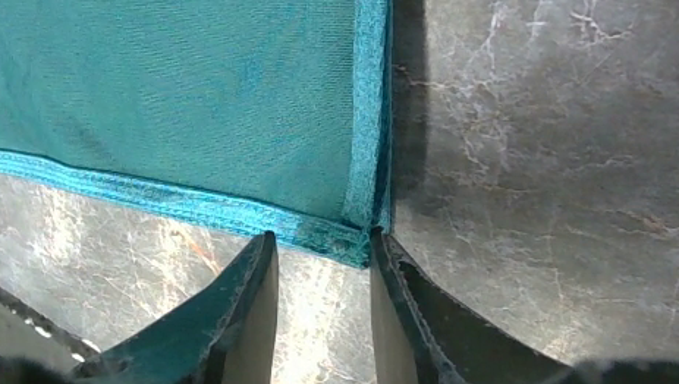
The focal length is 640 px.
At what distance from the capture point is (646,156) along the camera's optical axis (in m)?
0.123

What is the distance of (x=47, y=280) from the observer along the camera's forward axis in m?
0.251

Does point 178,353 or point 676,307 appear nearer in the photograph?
point 178,353

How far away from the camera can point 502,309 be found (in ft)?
0.507

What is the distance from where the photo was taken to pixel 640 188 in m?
0.126

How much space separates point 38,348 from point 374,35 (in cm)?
22.4

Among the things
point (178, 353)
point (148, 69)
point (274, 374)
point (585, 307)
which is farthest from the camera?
point (274, 374)

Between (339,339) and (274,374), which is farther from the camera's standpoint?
(274,374)

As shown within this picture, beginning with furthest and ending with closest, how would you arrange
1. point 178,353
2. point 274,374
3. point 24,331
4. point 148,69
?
point 24,331
point 274,374
point 148,69
point 178,353

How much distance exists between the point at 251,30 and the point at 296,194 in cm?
4.3

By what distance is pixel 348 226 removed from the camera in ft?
0.530

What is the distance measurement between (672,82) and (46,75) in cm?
17.3

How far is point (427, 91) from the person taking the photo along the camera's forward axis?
13.9 centimetres

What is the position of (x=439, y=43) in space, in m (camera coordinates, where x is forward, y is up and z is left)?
(0.133, 0.031, -0.021)

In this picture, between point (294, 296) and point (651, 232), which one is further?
point (294, 296)

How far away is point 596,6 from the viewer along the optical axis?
0.116m

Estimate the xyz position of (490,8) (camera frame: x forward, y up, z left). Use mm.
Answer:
(125, 36, -30)

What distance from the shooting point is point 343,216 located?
0.528 ft

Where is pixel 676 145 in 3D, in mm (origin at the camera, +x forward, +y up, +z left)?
(120, 9, -64)

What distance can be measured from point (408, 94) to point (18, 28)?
5.11 inches

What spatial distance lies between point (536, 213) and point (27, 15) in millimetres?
158

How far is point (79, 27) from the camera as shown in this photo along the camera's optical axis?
0.591ft

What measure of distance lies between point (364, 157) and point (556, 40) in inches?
1.98
